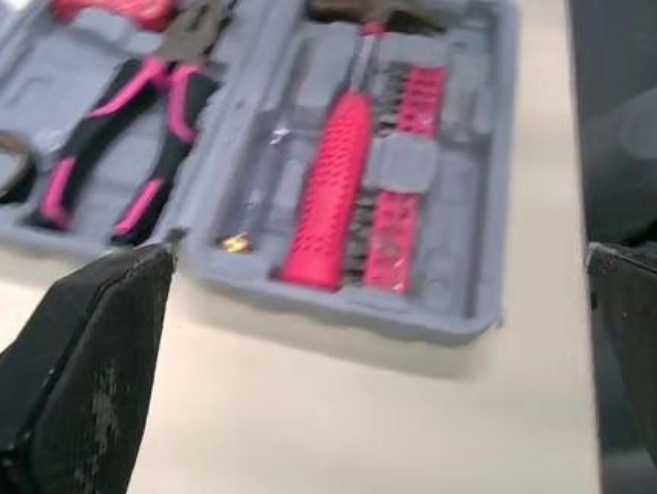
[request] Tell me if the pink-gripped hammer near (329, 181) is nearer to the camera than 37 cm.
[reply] Yep.
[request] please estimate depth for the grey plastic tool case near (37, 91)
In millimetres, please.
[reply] 279
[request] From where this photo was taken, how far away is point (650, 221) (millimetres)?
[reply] 385
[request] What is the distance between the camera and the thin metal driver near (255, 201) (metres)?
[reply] 0.243
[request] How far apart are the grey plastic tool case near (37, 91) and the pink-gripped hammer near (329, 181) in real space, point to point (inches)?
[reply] 6.0
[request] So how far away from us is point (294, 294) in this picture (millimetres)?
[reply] 214
